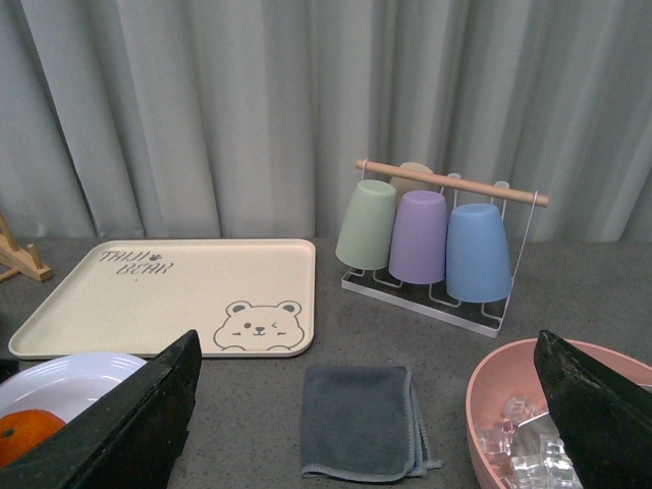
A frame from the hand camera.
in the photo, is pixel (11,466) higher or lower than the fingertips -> Lower.
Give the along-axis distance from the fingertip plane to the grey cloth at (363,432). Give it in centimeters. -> 18 cm.
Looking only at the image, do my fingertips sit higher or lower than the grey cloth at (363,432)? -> Higher.
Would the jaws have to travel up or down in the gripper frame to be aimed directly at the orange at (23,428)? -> Down.
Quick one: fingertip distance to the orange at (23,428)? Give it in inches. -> 15 in.
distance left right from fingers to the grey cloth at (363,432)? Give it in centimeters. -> Right by 3 cm.
